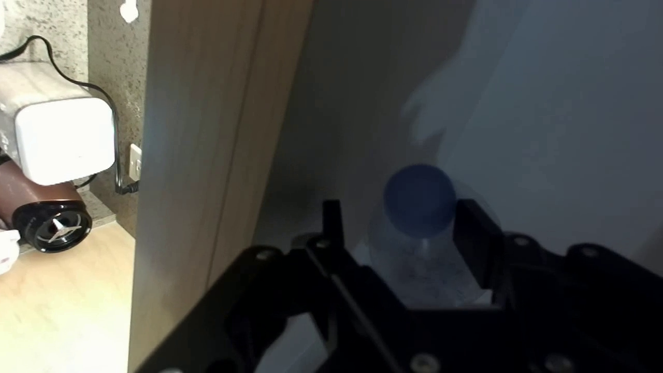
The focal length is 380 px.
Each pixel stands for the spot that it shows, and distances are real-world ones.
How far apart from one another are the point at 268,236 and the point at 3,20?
2.127 ft

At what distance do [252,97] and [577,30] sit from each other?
0.29m

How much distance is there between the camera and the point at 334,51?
0.12 metres

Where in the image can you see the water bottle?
[421, 217]

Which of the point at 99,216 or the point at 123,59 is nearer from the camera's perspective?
the point at 123,59

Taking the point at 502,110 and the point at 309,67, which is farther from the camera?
the point at 502,110

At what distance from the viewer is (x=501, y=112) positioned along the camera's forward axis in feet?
1.09

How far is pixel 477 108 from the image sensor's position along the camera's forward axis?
0.34 meters

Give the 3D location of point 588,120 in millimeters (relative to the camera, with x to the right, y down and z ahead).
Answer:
(201, -53, 301)

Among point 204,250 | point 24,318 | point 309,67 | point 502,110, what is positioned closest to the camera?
point 309,67

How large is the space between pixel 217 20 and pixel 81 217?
2.227 ft

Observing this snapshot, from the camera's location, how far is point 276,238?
0.15 metres

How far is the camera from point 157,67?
0.457 feet

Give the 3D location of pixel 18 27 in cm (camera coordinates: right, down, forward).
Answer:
(-48.3, -24.6, 58.3)

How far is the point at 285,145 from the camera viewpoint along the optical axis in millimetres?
121

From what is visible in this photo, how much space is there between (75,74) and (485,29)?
0.71 m

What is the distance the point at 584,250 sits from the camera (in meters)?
0.12

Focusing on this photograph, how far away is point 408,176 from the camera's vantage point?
0.547ft
